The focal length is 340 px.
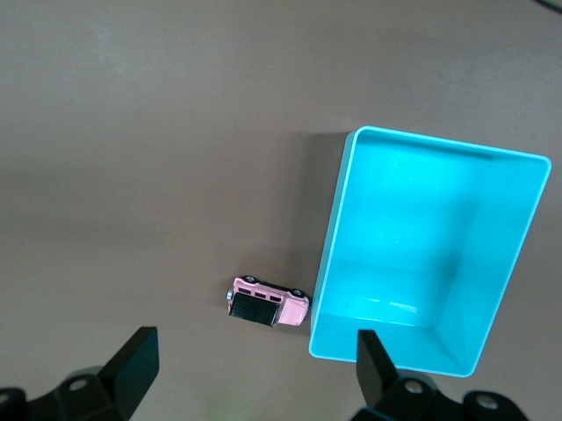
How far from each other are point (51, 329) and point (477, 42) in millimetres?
809

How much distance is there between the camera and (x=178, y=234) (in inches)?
21.17

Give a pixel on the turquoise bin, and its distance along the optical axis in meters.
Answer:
(330, 255), 0.422 meters

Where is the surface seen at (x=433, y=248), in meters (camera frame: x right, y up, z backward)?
(0.239, -0.059, -0.539)

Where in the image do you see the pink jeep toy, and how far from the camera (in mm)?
[268, 303], 522 mm

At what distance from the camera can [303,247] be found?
0.544 m

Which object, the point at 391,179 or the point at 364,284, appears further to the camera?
the point at 364,284

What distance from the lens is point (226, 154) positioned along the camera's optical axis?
502 millimetres

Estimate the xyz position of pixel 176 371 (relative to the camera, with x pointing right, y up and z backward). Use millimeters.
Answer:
(-192, -289, -611)

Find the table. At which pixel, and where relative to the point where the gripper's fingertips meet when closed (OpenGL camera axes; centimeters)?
(133, 132), offset (-20.8, 17.5, -33.0)

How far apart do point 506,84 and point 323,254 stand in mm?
354

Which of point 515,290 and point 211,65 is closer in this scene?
point 211,65

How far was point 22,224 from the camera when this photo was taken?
0.534 metres

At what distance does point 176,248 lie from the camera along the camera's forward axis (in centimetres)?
54.5

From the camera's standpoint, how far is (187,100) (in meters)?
0.481

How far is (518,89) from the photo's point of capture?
18.67 inches

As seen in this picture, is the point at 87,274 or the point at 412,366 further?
the point at 87,274

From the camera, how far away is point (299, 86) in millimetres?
475

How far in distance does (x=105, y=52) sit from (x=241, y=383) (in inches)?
22.91

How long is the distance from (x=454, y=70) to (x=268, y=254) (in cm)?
38.1
